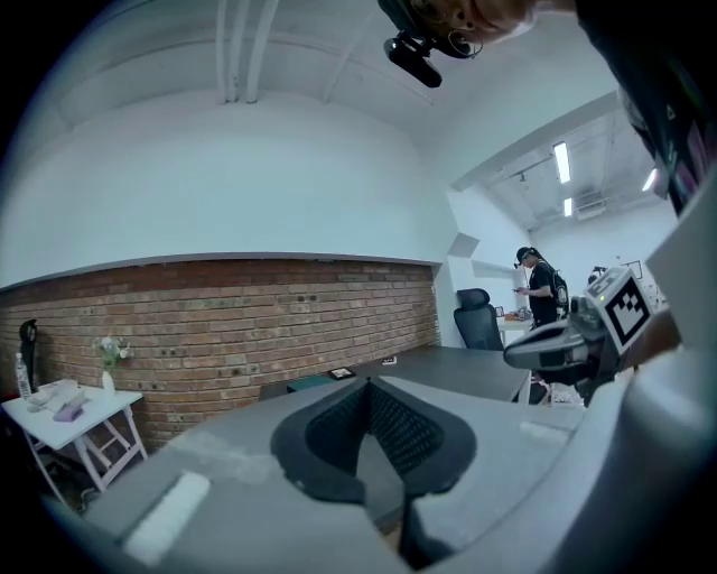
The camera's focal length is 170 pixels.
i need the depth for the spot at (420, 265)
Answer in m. About 1.366 m.
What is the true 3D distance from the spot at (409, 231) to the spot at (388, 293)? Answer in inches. About 19.1 in.
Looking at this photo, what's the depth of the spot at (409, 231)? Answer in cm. About 118.0 cm.
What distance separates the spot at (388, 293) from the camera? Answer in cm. About 117.4 cm.
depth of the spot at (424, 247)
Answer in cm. About 123.0 cm.
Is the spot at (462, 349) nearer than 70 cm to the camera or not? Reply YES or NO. NO.
